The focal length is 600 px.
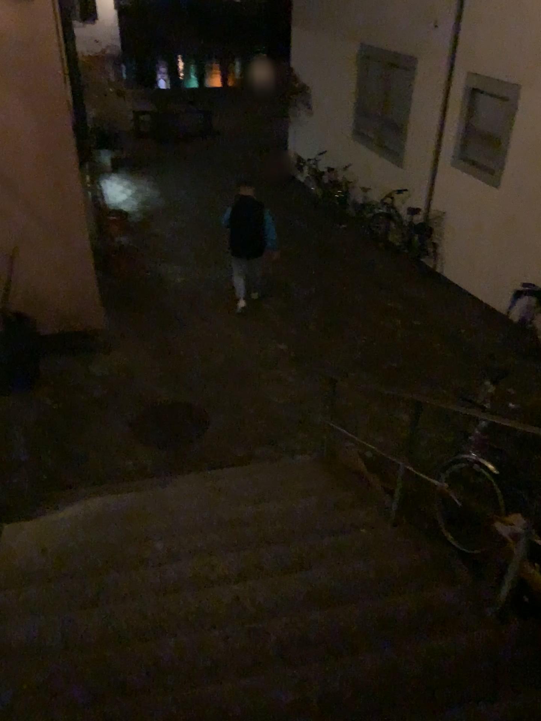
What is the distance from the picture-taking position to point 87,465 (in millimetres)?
4738

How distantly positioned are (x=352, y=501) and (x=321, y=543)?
723 millimetres

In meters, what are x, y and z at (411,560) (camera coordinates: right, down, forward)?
(0.69, 1.01, 2.90)

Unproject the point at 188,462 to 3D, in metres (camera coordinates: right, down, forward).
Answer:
(-0.64, 0.87, 4.77)

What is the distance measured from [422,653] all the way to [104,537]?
2.09 m

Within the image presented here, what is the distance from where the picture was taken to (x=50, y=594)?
2.84m

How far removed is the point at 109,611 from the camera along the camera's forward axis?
2.60 meters

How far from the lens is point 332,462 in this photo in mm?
4695

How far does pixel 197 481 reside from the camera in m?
4.45

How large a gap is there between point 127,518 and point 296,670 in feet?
6.54

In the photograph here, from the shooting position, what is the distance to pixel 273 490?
13.6ft

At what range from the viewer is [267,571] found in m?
2.95

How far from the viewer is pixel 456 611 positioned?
7.84ft

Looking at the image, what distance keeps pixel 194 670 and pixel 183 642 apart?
0.57 ft

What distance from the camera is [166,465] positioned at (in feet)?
15.6

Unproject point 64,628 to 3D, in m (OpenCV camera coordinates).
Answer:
(-0.87, 1.17, 2.53)
